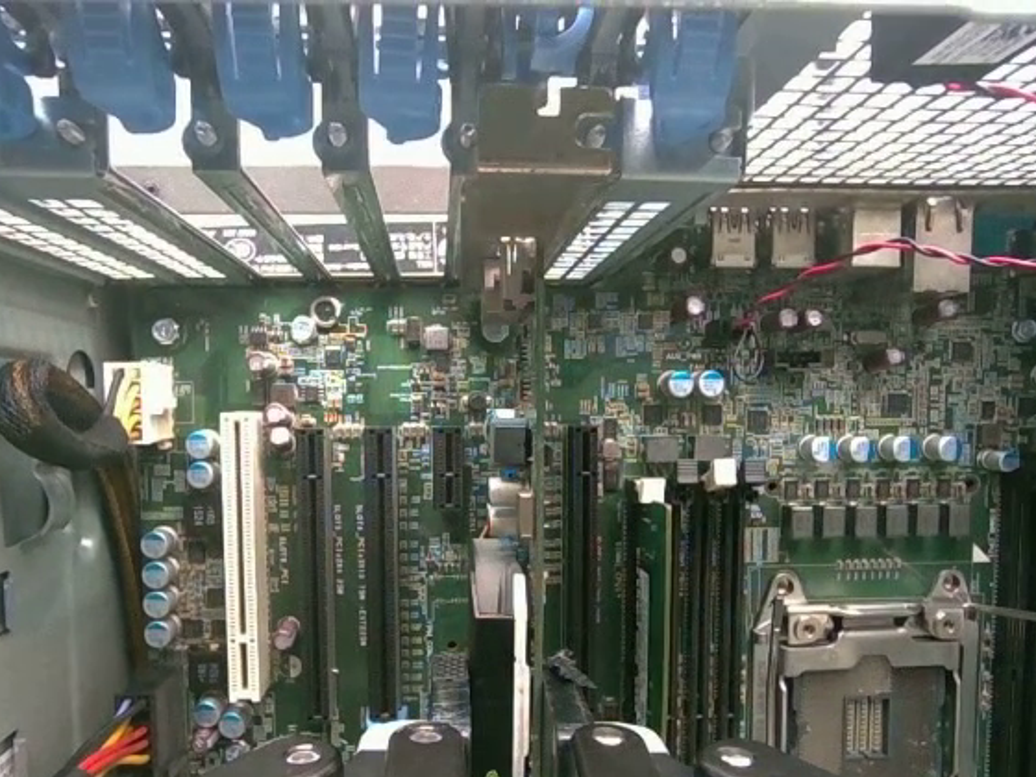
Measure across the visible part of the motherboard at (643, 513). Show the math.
True span ≈ 27.5 cm
Edges: (140, 474), (998, 541)
Apparent span = √((998 - 140)² + (541 - 474)²) = 861 px
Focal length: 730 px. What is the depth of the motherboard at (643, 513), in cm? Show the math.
Depth = focal length · true span / apparent span = 730 · 27.5 / 861 = 23.3 cm
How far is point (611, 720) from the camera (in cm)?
23.0
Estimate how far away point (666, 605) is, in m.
0.21
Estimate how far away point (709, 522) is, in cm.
22.8
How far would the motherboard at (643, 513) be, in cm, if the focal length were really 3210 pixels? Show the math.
Depth = focal length · true span / apparent span = 3210 · 27.5 / 861 = 102.5 cm
